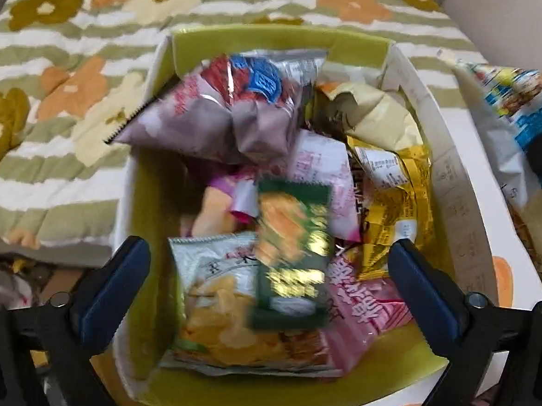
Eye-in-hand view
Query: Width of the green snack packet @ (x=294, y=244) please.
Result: about 1.7 inches
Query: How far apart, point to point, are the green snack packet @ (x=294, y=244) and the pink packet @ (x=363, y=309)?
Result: about 3.1 inches
